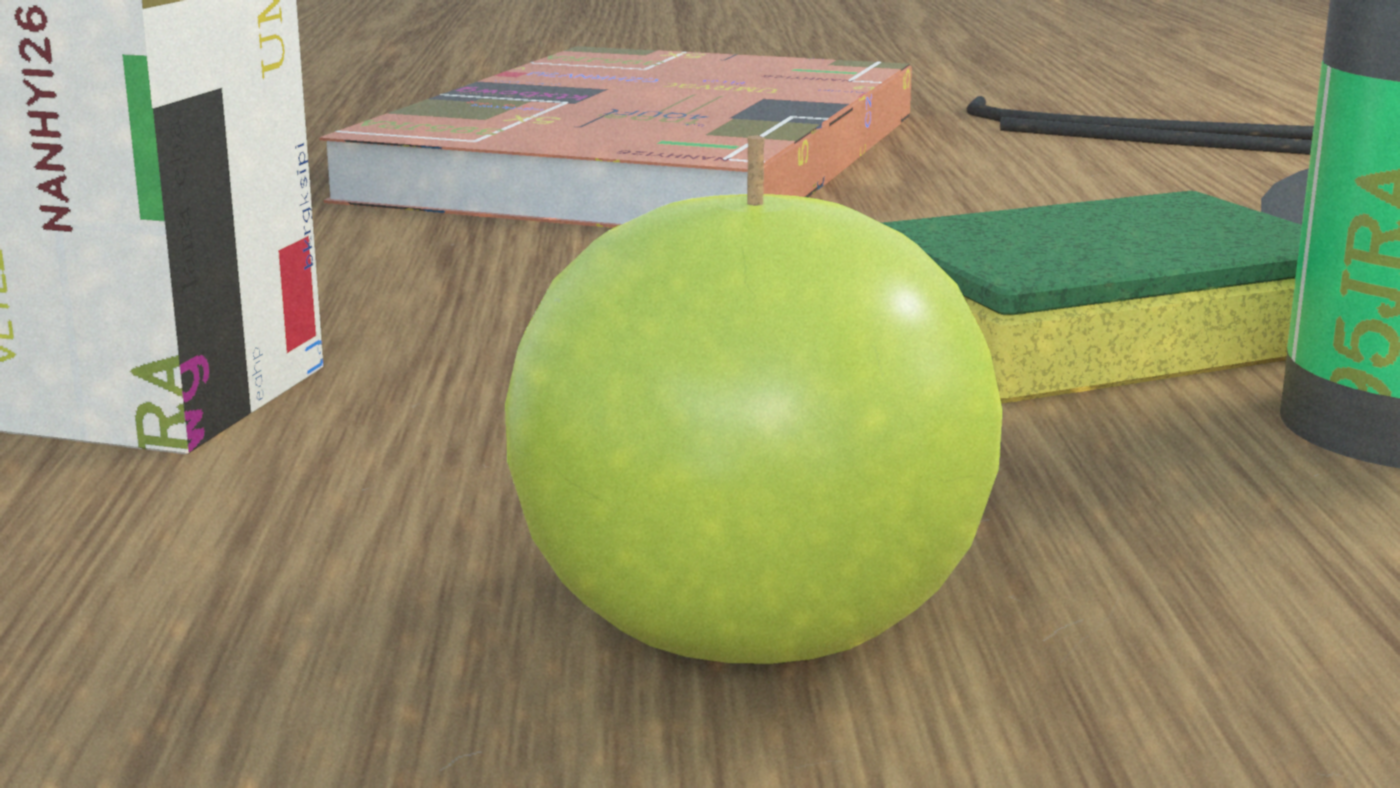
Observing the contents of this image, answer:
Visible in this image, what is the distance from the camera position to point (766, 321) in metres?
0.240

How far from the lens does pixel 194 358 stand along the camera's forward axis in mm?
358

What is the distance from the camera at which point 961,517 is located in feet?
0.832

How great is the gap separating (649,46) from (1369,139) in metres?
0.608

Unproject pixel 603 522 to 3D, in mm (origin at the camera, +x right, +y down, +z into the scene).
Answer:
(-14, 18, 246)

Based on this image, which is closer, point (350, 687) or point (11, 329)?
point (350, 687)

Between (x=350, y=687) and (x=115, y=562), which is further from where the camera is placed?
(x=115, y=562)

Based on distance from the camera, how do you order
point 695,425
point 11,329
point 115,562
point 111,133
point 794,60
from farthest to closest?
1. point 794,60
2. point 11,329
3. point 111,133
4. point 115,562
5. point 695,425

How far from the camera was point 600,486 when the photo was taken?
0.802ft

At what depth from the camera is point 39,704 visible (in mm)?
263

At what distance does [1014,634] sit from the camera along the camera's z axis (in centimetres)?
28.5

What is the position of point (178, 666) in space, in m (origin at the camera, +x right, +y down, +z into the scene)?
(-0.082, 0.043, 0.274)

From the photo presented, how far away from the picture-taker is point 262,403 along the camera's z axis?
386mm

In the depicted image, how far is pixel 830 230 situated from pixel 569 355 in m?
0.043

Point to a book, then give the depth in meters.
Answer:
(618, 134), 0.573 meters

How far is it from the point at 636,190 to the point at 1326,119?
0.777 feet

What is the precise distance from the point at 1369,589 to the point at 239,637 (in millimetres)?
193

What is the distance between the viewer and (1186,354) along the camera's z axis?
40.4 centimetres
